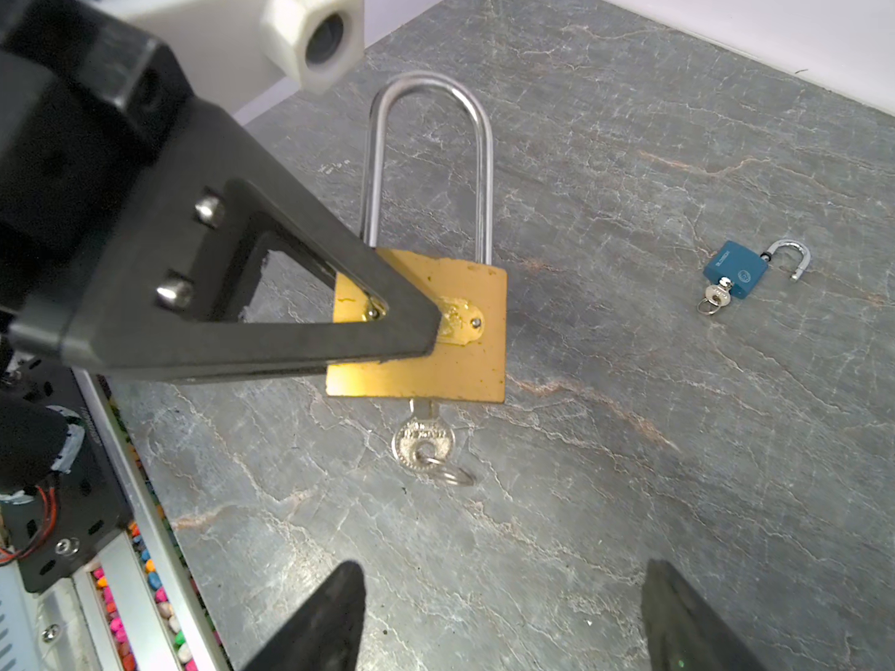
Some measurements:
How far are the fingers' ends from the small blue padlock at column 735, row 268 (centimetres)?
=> 32.6
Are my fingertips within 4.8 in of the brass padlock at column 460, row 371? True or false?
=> true
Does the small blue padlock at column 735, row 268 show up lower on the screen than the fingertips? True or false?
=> false
